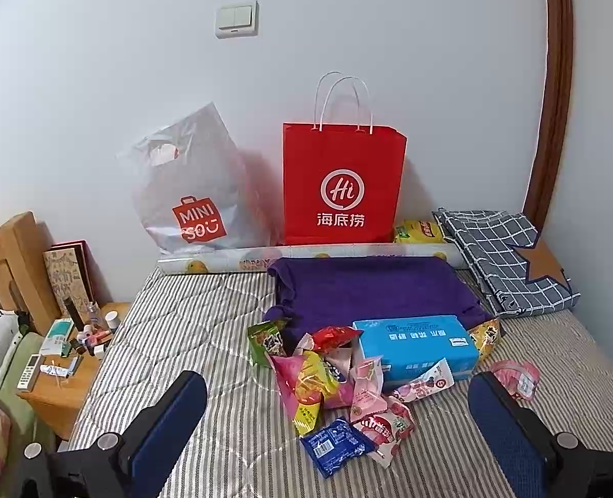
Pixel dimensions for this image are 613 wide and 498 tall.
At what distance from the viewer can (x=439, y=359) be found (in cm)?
33.5

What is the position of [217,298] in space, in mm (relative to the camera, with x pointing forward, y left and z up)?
(542, 161, -85)

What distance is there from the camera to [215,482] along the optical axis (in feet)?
0.810

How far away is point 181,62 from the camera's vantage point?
559mm

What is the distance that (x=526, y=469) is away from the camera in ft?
0.166

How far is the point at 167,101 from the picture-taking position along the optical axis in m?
0.598

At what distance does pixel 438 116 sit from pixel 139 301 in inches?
29.66

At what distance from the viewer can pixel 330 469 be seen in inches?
10.18

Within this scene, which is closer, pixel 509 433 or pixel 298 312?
pixel 509 433

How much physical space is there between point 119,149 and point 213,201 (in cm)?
32.9

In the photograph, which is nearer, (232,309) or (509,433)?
(509,433)

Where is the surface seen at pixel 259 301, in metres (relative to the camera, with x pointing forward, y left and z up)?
(0.535, 0.083, -0.089)

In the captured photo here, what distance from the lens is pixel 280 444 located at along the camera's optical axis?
0.293m

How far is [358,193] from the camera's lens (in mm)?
608

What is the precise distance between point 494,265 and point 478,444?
1.282 feet

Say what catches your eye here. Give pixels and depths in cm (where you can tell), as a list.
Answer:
- blue tissue box [415,346]: 35.2 cm
- paper roll [303,253]: 59.9 cm
- white plastic bag [190,200]: 55.7 cm
- folded checked cloth [506,256]: 59.5 cm
- blue packet [336,446]: 27.4 cm
- cluttered bedside stand [68,363]

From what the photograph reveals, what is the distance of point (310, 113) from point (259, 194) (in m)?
0.217

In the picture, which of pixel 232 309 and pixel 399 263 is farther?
pixel 399 263
